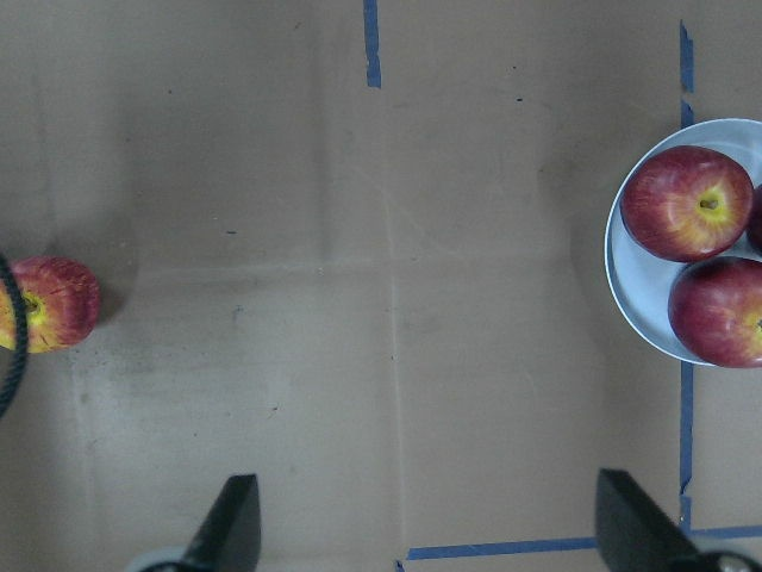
[request] Left or right of the claw is the plate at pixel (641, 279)?
[reply] right
[request] Sideways move to line up with the apple at pixel (686, 201), please. In cm, please. Count left as positive.
[reply] -18.0
[request] How far forward of the tool tip is the plate, along the tool axis, in cm?
[reply] 26.9
[request] how far is the apple at pixel (686, 201) in front of gripper along the direction its pointing
In cm, please.
[reply] 20.5
